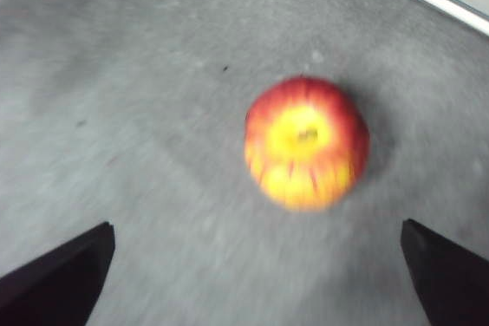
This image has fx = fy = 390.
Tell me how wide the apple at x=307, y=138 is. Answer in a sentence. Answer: Measured across, the apple at x=307, y=138 comes to 68mm.
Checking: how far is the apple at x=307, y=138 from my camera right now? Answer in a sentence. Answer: The apple at x=307, y=138 is at a depth of 207mm.
